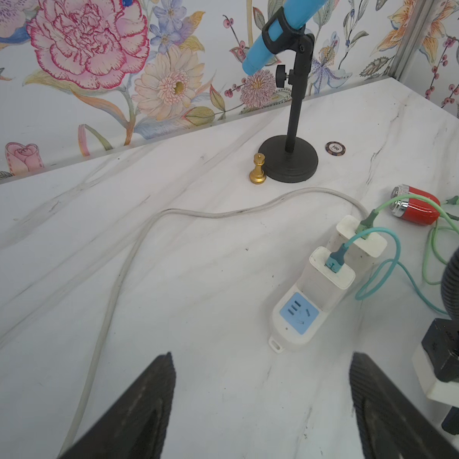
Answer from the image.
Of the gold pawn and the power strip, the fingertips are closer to the power strip.
